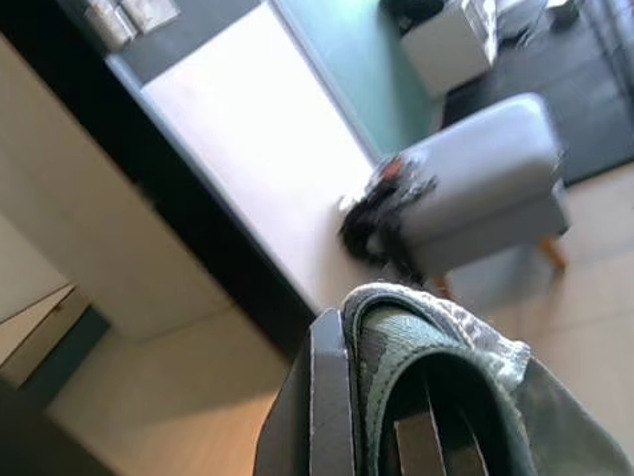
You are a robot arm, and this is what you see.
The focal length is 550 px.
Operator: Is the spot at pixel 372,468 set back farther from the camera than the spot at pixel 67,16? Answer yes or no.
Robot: no
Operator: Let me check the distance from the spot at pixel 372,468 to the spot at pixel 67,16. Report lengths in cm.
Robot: They're about 116 cm apart.
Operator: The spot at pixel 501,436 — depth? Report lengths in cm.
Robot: 7 cm, roughly.
